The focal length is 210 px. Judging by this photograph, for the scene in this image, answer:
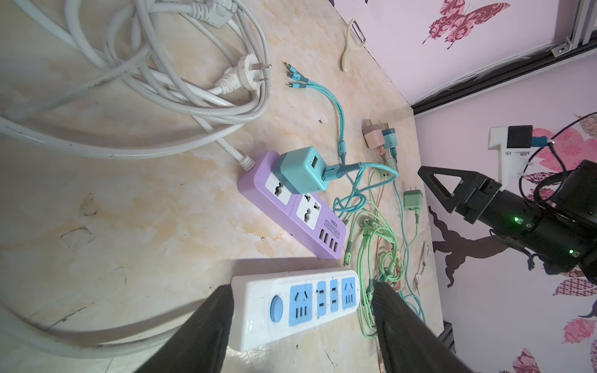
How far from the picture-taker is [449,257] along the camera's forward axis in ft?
2.323

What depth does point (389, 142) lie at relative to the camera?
0.518 m

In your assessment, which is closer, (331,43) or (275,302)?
(275,302)

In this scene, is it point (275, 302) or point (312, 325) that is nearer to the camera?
point (275, 302)

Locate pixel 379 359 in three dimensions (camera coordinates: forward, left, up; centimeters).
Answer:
(35.3, -13.2, -28.8)

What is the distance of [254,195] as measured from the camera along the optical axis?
0.217 metres

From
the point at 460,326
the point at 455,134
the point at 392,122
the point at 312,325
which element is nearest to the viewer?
the point at 312,325

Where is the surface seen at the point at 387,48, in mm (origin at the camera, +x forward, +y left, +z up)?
(626, -256, 361)

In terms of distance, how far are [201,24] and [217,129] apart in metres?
0.106

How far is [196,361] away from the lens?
2.60 inches

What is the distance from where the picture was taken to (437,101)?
0.813m

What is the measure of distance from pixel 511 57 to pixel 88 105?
101.9 centimetres

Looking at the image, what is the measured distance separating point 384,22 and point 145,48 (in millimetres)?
598

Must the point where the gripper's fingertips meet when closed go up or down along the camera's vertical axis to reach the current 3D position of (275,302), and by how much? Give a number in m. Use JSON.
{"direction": "down", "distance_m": 0.058}

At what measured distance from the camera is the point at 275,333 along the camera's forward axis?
192mm

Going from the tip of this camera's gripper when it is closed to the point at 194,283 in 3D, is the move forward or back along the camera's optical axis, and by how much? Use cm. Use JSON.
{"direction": "forward", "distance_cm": 8.4}

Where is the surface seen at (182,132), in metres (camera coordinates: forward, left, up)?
(0.192, 0.109, 0.039)

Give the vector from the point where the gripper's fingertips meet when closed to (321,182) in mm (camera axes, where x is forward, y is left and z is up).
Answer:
(110, -20, 46)

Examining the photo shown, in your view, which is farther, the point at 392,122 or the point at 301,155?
the point at 392,122

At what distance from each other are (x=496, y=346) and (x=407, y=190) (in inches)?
19.04

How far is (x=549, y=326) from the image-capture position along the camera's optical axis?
536 millimetres

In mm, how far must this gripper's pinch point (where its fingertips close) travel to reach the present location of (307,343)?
209

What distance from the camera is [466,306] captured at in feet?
2.150

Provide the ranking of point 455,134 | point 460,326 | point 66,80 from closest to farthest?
point 66,80 < point 460,326 < point 455,134

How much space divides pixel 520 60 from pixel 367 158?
0.662 m

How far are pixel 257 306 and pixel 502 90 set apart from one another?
950mm

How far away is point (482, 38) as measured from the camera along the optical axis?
612 millimetres
